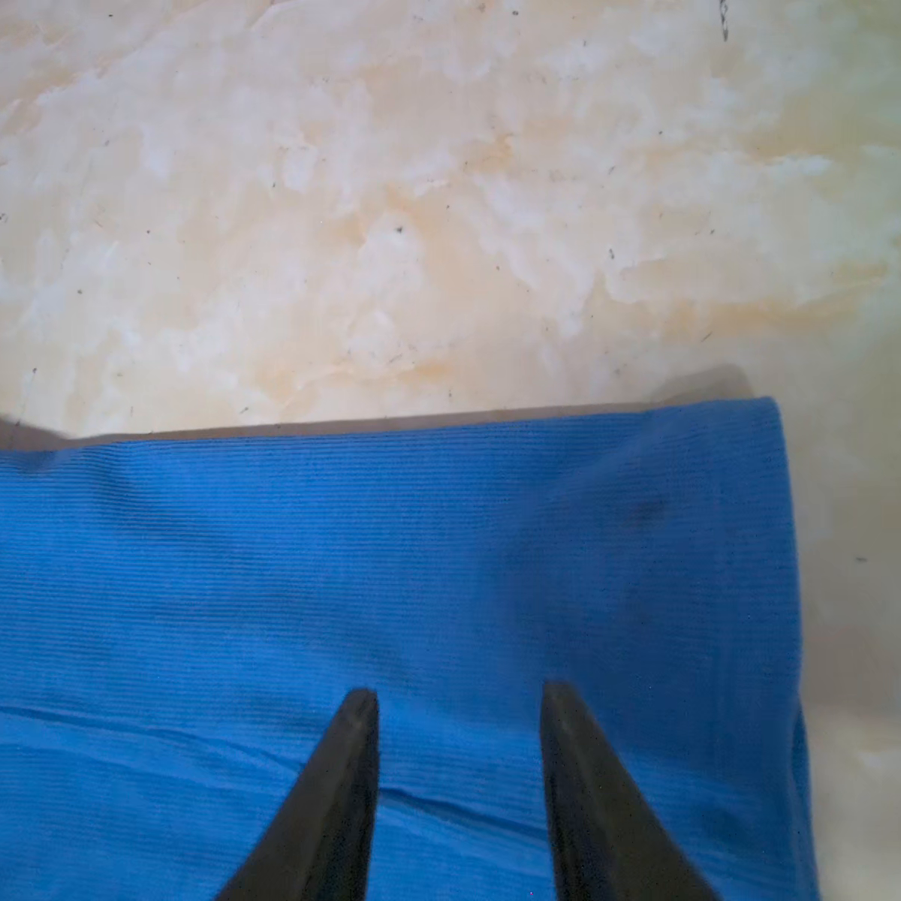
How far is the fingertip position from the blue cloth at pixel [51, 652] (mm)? About 148 mm
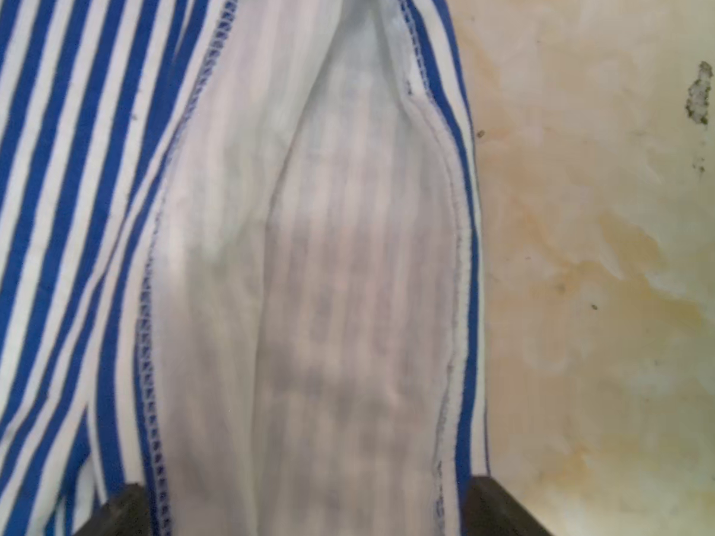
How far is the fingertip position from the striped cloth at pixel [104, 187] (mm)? About 99 mm
